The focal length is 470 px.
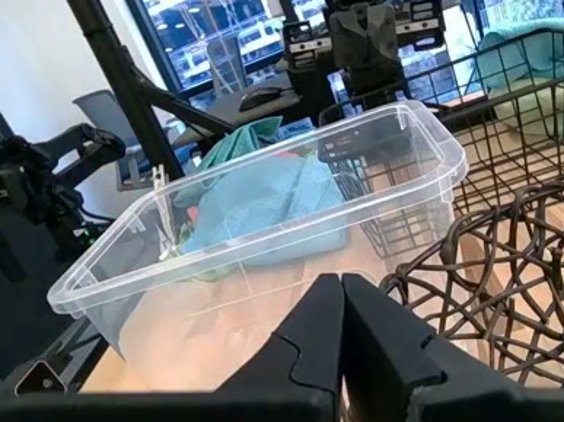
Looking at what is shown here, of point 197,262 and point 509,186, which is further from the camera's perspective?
point 509,186

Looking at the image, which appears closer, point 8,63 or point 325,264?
point 325,264

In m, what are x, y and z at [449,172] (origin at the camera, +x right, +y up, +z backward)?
(0.080, 0.018, -0.223)

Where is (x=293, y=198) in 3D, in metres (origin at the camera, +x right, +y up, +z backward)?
(0.010, 0.010, -0.400)

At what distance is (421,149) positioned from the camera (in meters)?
0.308

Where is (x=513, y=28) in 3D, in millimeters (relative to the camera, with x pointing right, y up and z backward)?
(276, 218, -547)

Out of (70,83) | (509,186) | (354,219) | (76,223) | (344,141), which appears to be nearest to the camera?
(354,219)

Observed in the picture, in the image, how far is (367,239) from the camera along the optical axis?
242 millimetres

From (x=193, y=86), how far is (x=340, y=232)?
3.753 meters

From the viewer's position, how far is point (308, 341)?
0.234ft

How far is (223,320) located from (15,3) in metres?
3.868

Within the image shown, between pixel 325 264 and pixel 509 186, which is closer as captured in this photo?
pixel 325 264

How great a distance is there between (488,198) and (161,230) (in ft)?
1.075

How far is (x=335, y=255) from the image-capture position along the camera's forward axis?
0.814 ft

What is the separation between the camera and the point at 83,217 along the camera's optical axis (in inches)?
36.12

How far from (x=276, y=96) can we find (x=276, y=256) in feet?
3.477

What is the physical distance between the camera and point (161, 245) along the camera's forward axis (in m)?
0.409

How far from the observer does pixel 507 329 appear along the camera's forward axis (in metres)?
0.300

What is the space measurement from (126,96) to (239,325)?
56.5 cm

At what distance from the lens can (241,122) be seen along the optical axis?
1.211 metres

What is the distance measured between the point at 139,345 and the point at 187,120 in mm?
526

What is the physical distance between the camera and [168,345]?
28.8cm

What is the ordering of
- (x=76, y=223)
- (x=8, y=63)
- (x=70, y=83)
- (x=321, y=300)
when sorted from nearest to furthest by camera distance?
(x=321, y=300), (x=76, y=223), (x=8, y=63), (x=70, y=83)
